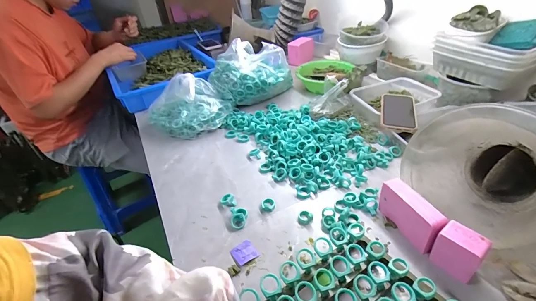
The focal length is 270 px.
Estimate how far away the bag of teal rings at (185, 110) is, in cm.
78.8
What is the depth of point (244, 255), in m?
0.459
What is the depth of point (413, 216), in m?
0.440
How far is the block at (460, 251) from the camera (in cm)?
39.6
